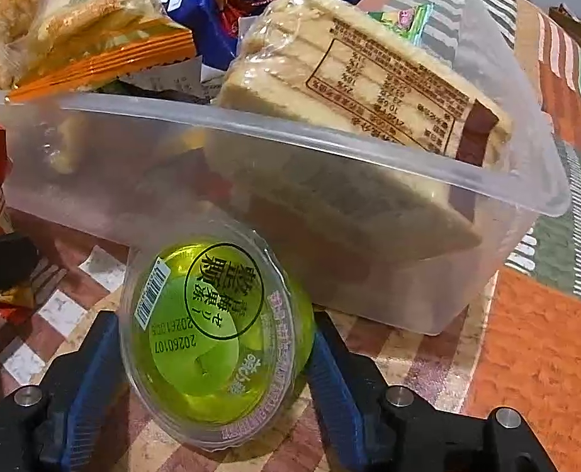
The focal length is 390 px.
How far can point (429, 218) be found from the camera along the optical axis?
8.2 cm

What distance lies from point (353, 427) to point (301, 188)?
53 mm

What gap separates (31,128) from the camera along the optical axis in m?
0.096

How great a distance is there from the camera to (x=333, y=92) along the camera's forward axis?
0.259ft

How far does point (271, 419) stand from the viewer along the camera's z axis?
0.284 ft

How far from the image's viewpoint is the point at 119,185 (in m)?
0.108

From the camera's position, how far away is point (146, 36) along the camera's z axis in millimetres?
87

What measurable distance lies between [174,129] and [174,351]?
5.3cm

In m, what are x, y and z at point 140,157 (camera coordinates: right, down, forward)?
(-0.039, -0.021, 0.095)

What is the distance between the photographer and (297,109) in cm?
7.7

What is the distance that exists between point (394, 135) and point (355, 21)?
2.9 centimetres

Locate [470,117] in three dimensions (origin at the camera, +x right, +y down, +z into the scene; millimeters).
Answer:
(46, -28, 87)

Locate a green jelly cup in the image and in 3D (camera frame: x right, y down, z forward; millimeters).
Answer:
(218, 335), at (-16, 23, 88)

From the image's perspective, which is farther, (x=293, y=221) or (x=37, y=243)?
(x=37, y=243)

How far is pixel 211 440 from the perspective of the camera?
0.087 meters

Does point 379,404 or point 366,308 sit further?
point 366,308

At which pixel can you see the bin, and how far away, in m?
(524, 193), 0.070 m

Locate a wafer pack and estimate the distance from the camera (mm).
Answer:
(366, 105), 80 mm

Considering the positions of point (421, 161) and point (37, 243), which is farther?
point (37, 243)

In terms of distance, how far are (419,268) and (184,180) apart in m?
0.065
